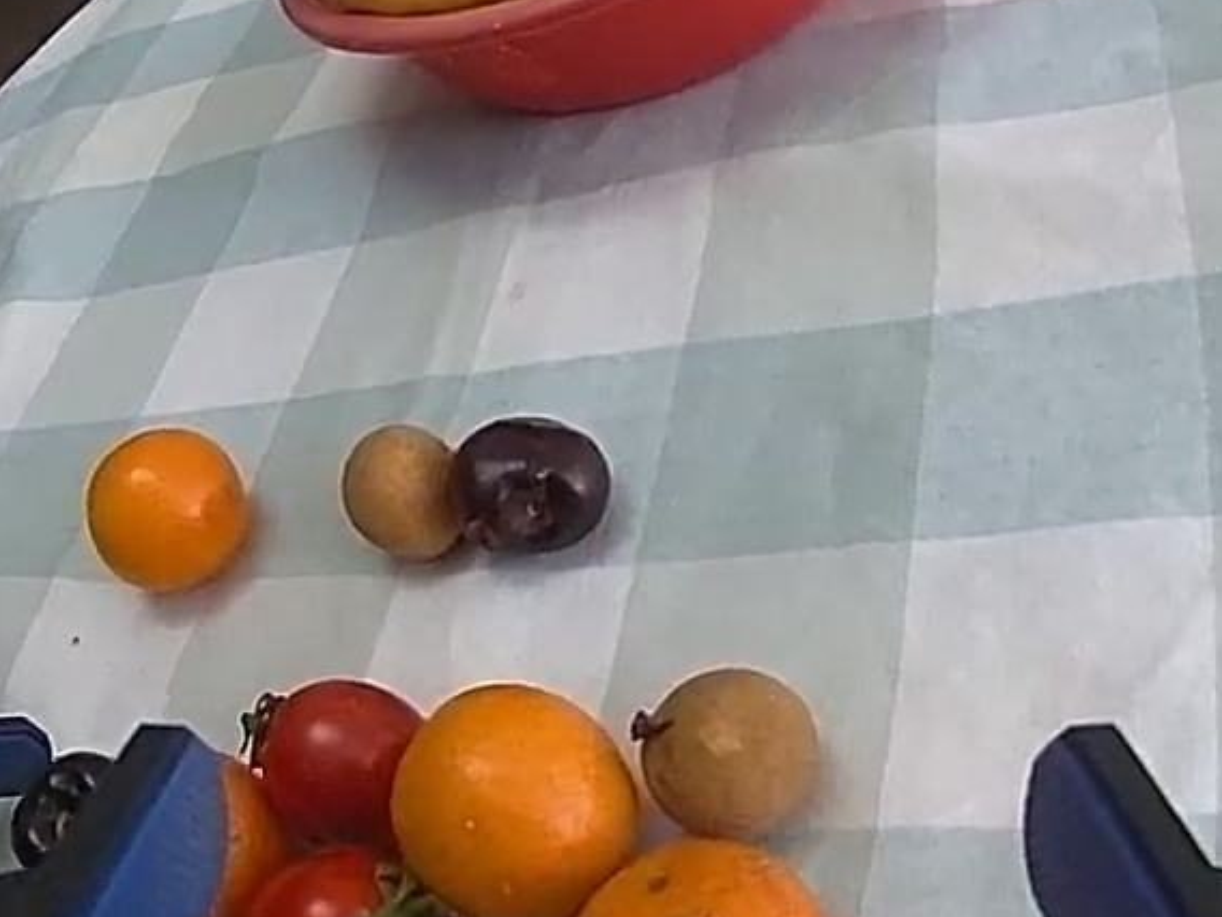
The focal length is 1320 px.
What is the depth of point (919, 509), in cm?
23.0
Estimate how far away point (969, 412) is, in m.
0.24
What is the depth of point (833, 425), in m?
0.25
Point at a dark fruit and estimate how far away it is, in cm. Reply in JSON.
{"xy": [534, 483], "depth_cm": 24.5}
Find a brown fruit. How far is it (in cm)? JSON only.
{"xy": [726, 745], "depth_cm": 18.9}
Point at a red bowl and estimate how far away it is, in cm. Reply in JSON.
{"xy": [678, 16], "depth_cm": 30.1}
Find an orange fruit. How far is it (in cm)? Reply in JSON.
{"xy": [510, 803], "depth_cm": 18.9}
